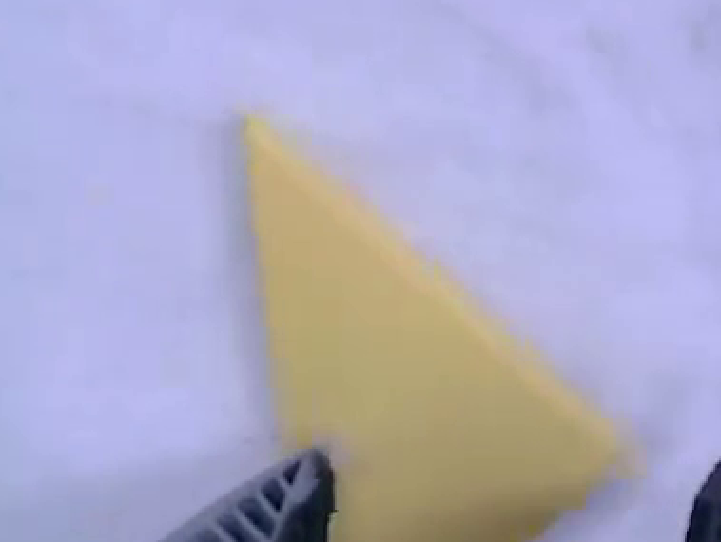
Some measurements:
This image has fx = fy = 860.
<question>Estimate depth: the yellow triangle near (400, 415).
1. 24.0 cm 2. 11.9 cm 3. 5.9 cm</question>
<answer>2</answer>
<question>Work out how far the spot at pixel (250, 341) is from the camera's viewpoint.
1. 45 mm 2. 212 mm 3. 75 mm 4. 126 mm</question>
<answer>4</answer>
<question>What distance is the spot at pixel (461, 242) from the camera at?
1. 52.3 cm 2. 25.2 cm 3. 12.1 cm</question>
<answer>3</answer>
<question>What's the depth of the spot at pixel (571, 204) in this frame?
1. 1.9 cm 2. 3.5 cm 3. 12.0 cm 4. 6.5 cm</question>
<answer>3</answer>
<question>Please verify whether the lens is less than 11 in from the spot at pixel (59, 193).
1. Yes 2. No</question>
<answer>1</answer>
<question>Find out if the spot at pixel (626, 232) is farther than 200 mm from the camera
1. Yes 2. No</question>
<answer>2</answer>
